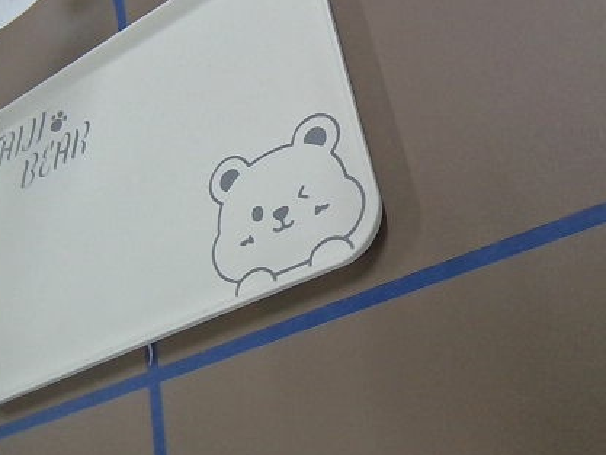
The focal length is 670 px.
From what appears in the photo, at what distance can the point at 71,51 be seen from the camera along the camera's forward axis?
24.01 inches

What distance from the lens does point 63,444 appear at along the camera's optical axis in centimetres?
48.0

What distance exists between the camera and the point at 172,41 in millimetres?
540

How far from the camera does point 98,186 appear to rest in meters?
0.537

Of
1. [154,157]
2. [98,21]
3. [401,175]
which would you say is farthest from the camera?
[98,21]

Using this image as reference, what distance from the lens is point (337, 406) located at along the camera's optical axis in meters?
0.376

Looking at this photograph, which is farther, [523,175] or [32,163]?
[32,163]

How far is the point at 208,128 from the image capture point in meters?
0.490

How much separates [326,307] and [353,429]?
0.235 feet

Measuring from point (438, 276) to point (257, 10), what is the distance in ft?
0.833

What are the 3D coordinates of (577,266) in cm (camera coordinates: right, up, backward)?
(13.7, -2.0, -32.9)

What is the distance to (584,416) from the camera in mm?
309

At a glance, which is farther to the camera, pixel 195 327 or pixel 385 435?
pixel 195 327

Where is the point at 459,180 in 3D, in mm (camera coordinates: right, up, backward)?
(88, 26, -376)

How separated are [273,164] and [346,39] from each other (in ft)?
0.318

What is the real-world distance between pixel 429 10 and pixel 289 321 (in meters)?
0.212

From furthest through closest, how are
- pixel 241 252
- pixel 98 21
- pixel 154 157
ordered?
pixel 98 21
pixel 154 157
pixel 241 252

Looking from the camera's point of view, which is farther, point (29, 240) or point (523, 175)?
point (29, 240)

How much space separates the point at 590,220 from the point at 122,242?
1.071 ft

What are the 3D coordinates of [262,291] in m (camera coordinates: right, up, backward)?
(-0.025, -0.039, -0.411)

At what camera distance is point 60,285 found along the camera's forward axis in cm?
52.5

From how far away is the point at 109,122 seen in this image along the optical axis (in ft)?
1.810

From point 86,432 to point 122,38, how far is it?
312mm
